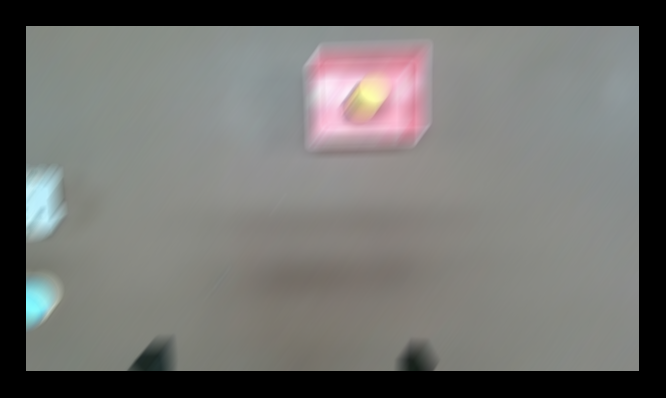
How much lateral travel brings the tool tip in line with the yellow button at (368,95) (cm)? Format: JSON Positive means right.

{"right_cm": 7.9}

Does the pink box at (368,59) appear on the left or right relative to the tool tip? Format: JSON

{"estimate": "right"}

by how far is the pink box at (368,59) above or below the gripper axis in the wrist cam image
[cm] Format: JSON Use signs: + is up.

{"up_cm": 22.0}

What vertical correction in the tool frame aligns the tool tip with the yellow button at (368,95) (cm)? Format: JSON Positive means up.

{"up_cm": 16.7}

